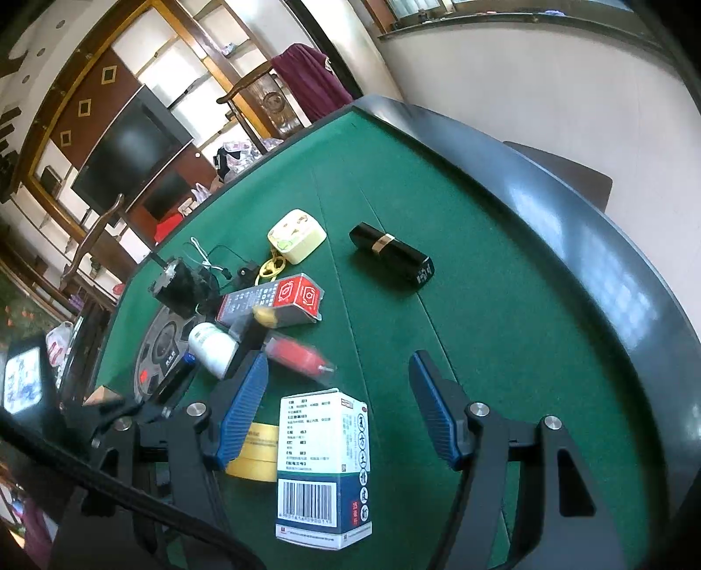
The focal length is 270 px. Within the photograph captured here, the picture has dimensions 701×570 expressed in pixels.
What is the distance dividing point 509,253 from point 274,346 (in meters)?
0.157

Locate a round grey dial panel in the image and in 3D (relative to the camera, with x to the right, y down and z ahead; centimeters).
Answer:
(157, 350), at (-23.8, 8.0, 29.8)

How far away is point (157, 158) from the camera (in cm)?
157.4

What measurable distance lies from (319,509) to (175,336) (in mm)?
285

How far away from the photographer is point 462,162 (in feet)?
0.656

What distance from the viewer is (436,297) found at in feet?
0.504

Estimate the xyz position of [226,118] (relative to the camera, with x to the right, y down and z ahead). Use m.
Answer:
(-0.817, -1.278, 1.596)

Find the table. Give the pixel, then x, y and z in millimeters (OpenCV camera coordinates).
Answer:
(503,307), at (91, 9, 128)

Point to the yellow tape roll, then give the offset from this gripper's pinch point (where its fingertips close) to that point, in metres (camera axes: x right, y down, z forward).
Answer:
(257, 451), offset (-0.041, 0.044, -0.015)

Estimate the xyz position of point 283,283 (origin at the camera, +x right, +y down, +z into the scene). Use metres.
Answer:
(-0.039, -0.005, 0.195)

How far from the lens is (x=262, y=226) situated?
32.8 centimetres

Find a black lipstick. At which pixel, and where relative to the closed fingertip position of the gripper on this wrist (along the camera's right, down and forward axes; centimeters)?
(392, 257), offset (3.5, -5.8, 4.6)

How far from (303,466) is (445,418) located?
67 millimetres

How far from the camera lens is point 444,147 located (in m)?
0.227

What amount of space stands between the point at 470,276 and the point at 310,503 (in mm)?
147

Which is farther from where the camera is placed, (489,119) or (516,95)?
(489,119)

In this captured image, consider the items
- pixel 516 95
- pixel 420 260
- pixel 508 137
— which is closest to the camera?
pixel 420 260

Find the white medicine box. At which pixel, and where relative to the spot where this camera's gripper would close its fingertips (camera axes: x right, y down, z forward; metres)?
(324, 469), offset (-0.006, 0.039, -0.033)

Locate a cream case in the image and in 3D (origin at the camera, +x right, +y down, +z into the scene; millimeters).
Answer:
(296, 235), at (-36, -49, 236)

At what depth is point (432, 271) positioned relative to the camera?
6.37 inches

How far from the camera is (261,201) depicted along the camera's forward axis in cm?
38.2

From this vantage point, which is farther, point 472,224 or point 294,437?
point 472,224

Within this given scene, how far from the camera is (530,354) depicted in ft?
0.349
